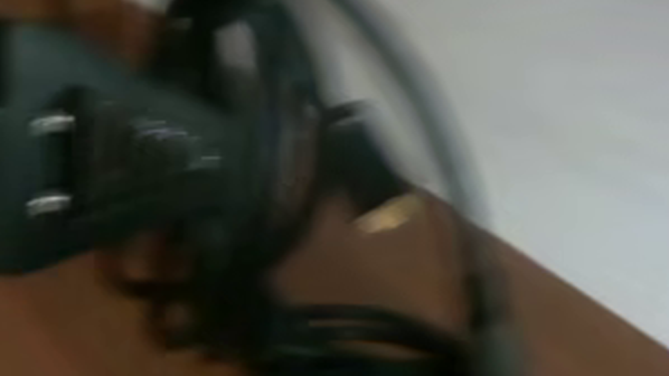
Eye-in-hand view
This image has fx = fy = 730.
What is the direct line distance between the surface at (x=48, y=72) and the surface at (x=309, y=276)? Roughly is fine. -> About 522 millimeters
Tell me the distance between the camera and the surface at (x=522, y=341). Roughly is fine. -> About 661 millimeters
Could you figure out which of the surface at (x=309, y=276) and the surface at (x=101, y=202) is farther away? -> The surface at (x=309, y=276)
Looking at this photo, what's the depth of the surface at (x=48, y=72)? Roughly is fine. -> About 182 millimeters
